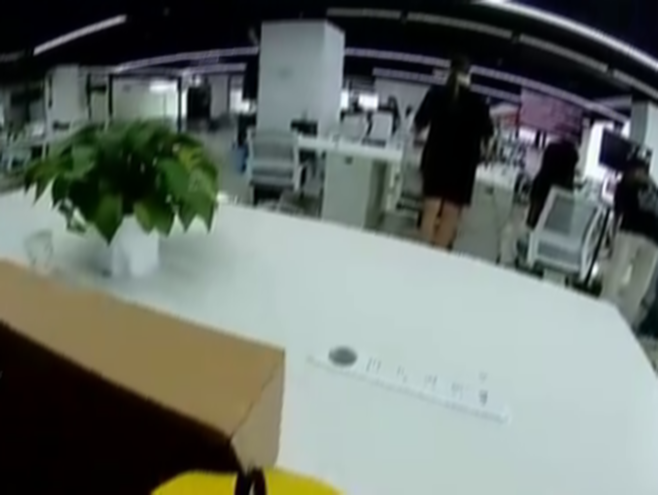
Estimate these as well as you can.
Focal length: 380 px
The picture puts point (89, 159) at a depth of 0.49 m.
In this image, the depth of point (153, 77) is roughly 5.26 m.
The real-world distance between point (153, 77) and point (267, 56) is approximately 1.90 m.
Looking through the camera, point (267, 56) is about 5.23 m away.
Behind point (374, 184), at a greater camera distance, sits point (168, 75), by 2.02 m.
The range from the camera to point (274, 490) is 0.09 m.
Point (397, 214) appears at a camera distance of 3.44 m.
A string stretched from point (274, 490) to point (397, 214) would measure 3.44 m.
